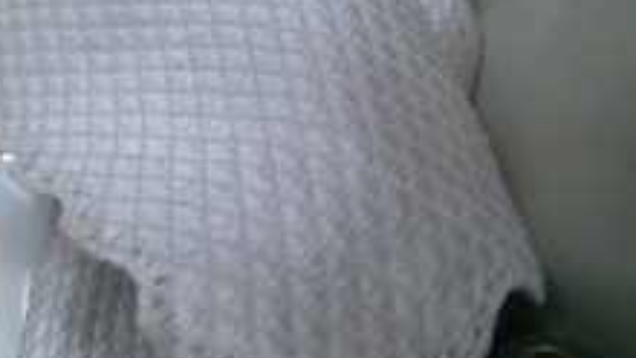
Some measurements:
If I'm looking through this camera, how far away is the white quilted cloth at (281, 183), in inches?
3.0 in

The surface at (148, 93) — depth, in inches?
3.2 in

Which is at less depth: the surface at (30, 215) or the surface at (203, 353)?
the surface at (203, 353)

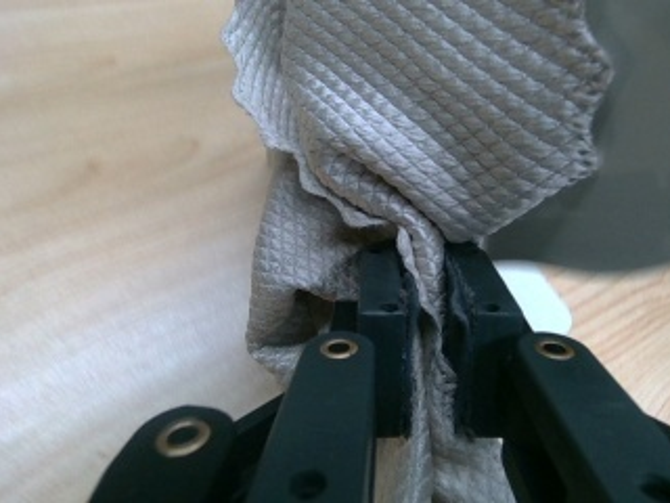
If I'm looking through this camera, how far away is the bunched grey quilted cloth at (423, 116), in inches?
3.6 in

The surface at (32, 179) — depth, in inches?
7.6 in

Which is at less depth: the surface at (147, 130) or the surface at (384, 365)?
the surface at (384, 365)

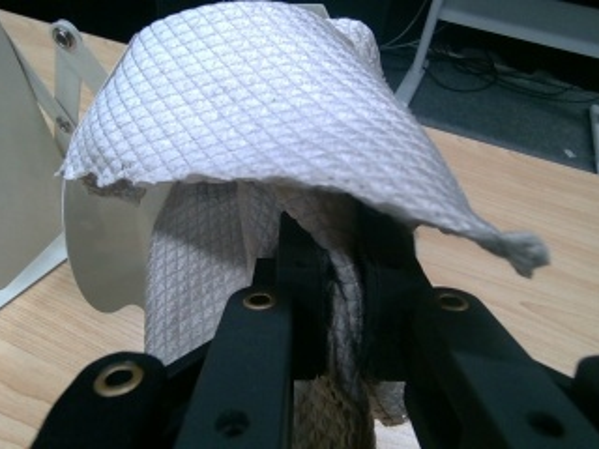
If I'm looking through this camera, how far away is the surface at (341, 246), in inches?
3.4 in

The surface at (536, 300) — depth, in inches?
11.0 in

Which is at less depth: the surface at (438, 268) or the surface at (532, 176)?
the surface at (438, 268)

